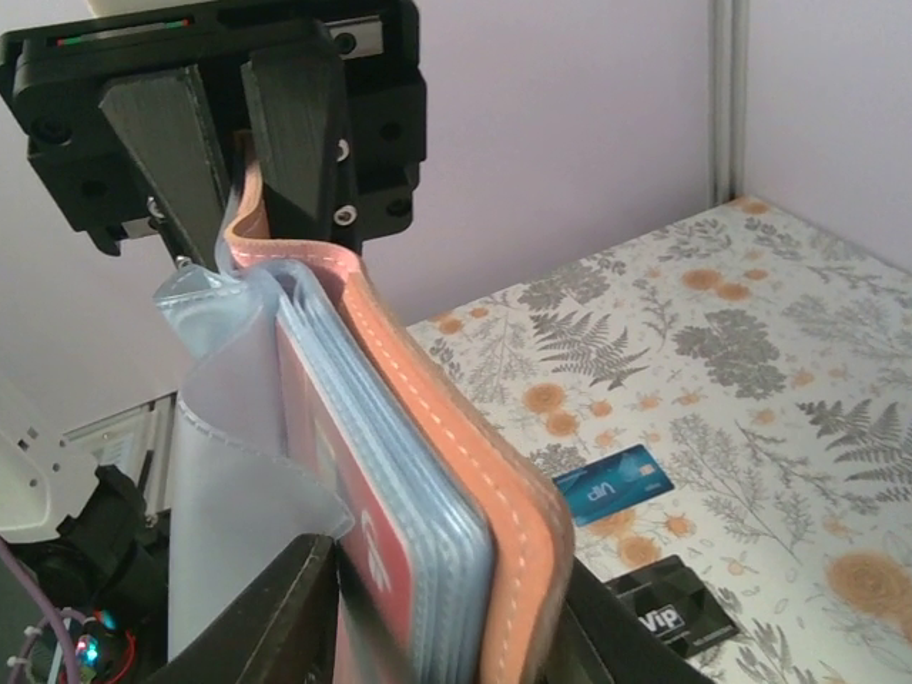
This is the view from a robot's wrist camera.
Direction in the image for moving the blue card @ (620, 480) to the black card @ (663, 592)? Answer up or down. down
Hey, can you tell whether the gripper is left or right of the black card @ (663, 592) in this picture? left
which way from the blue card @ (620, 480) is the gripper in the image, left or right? left
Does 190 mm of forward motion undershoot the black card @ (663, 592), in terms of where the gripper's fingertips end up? Yes.
